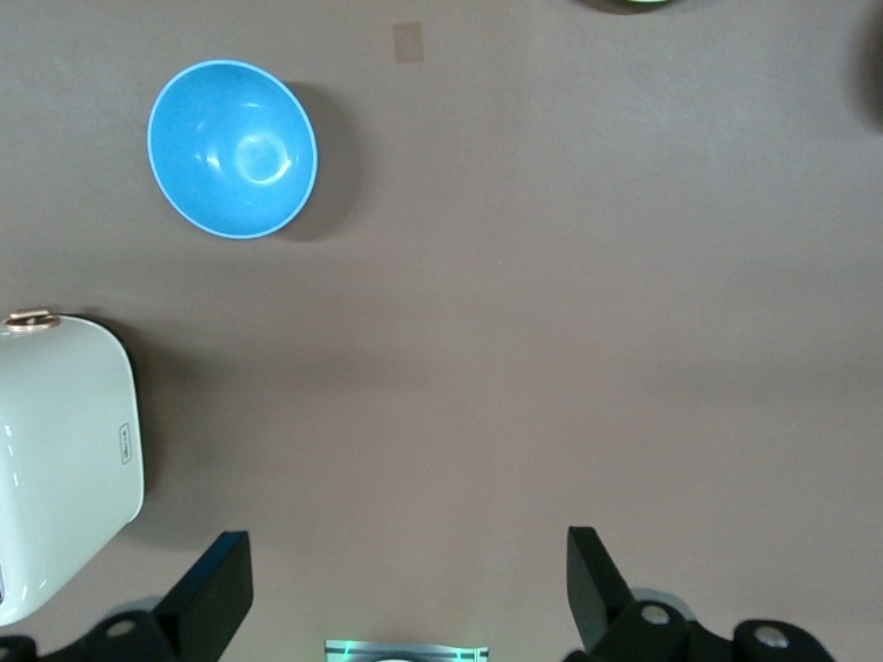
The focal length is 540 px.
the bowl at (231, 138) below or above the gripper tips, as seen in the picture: above
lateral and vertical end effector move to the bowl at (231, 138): 17.5 centimeters left, then 20.7 centimeters up
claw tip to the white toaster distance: 40.7 centimeters
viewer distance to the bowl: 45.8 centimeters
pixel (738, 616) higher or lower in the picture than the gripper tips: lower
